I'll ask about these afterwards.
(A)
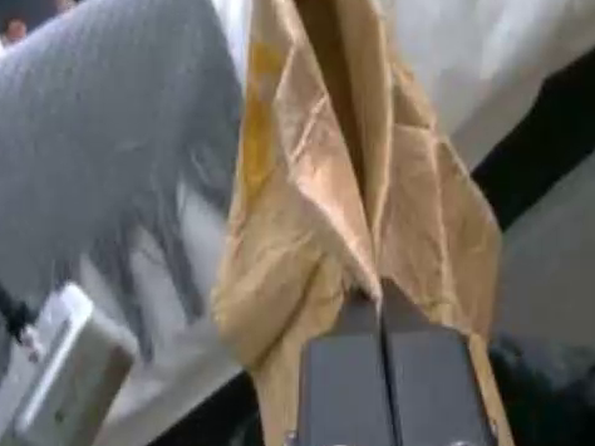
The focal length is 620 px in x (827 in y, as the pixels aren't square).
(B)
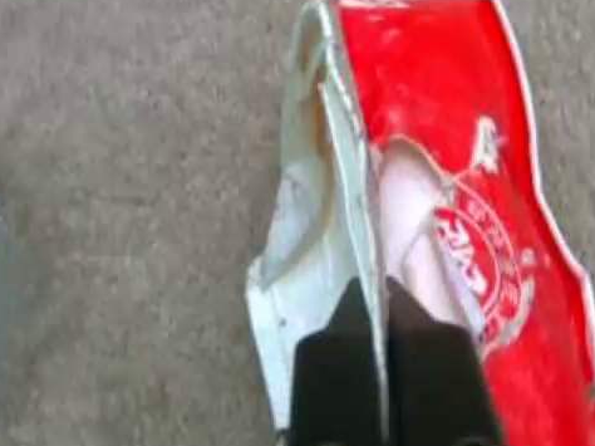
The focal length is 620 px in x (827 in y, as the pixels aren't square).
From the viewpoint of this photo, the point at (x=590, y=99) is twenty centimetres away.
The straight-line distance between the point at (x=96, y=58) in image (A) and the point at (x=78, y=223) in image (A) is ten centimetres.
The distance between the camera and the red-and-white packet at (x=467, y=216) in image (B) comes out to fifteen centimetres.
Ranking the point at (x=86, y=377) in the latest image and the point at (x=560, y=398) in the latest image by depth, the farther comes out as the point at (x=86, y=377) in the latest image.
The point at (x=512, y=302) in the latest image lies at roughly fourteen centimetres from the camera.
